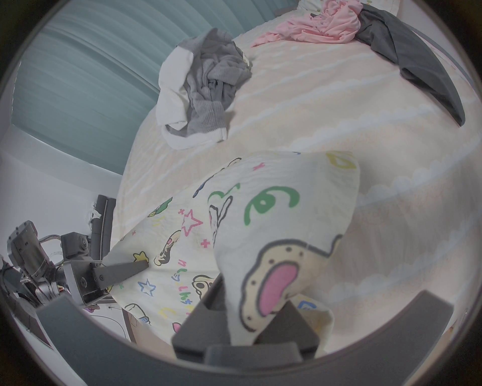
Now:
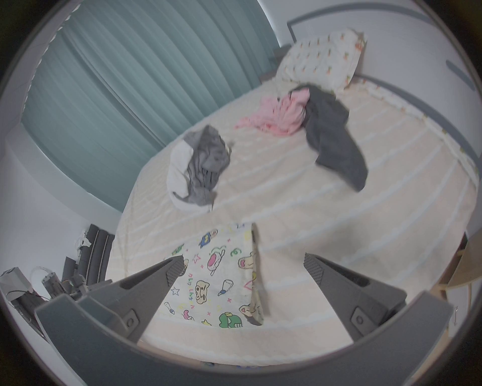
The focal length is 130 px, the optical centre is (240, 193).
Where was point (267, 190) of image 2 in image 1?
[336, 95]
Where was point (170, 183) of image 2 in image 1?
[160, 114]
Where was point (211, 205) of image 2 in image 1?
[225, 130]
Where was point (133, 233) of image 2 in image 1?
[128, 194]
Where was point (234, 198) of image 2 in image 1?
[270, 112]
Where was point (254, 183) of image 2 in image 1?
[306, 87]
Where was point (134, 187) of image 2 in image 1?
[133, 145]
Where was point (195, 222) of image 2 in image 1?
[197, 162]
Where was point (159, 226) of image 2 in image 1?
[152, 179]
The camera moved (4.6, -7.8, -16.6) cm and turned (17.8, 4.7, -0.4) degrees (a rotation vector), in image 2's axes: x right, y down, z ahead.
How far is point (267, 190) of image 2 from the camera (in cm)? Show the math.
Match in image 1: (336, 95)
Lens distortion: too large to triangulate
Estimated depth ≈ 33.3 cm
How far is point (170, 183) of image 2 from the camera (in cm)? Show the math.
Match in image 1: (160, 114)
Lens distortion: too large to triangulate
Estimated depth ≈ 46.9 cm
